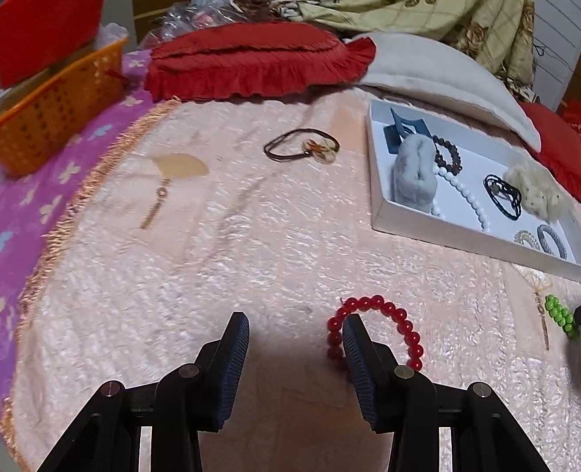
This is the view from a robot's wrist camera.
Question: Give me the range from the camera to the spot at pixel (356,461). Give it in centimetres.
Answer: 10.9 centimetres

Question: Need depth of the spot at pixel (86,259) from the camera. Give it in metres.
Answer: 0.180 metres

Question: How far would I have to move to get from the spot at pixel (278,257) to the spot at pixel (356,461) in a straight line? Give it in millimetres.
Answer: 145 millimetres

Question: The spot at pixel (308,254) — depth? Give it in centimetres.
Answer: 19.5 centimetres

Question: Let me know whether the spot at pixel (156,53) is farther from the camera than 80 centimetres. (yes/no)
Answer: no

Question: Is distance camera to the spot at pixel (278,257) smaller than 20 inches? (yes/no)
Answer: yes

